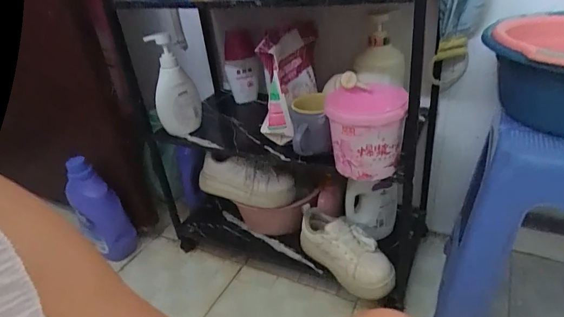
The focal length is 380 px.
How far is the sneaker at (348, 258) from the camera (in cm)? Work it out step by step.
Opposite edges: (302, 208), (392, 288)
True size across the view ≈ 26.5 cm
Apparent size = √((392 - 302)² + (288 - 208)²) = 120 px
Distance = focal length × true size / apparent size = 380 × 26.5 / 120 = 83.9 cm
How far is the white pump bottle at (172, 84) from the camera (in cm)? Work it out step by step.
Opposite edges: (164, 31), (184, 137)
True size across the view ≈ 22.9 cm
Apparent size = √((184 - 164)² + (137 - 31)²) = 108 px
Distance = focal length × true size / apparent size = 380 × 22.9 / 108 = 80.6 cm
